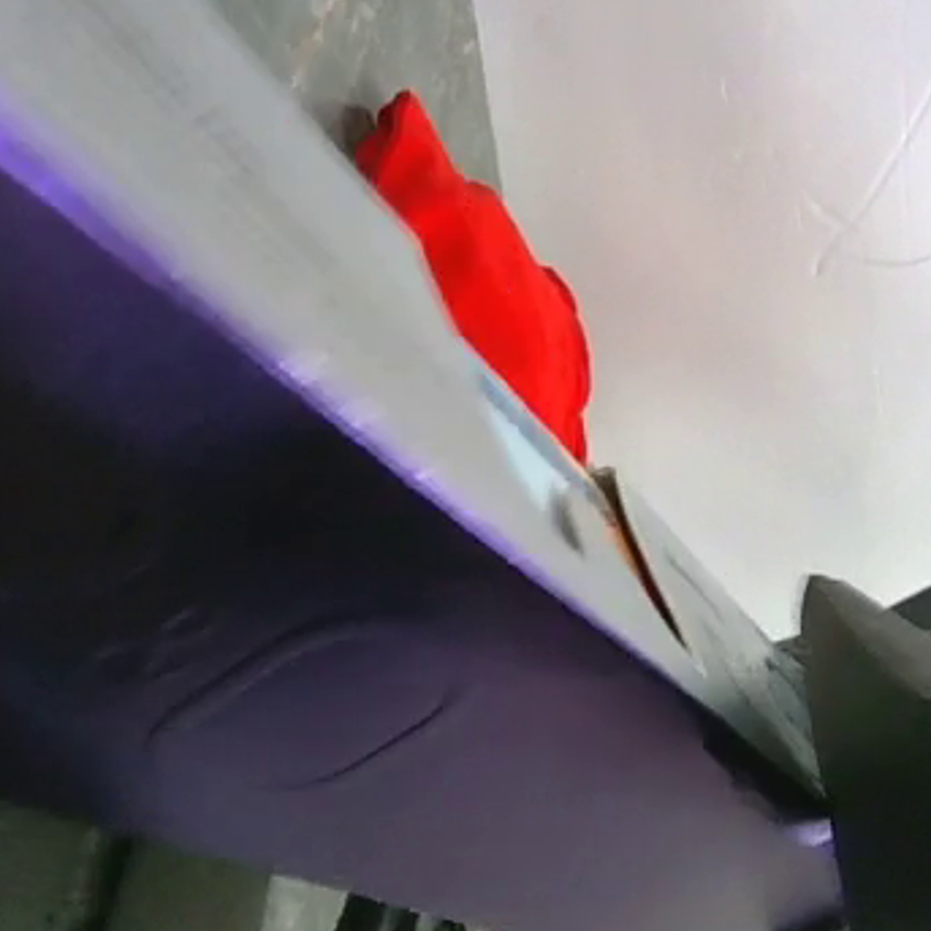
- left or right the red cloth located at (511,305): Left
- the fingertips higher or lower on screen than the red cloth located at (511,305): Lower
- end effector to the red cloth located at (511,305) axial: 246 millimeters
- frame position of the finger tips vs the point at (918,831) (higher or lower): Higher
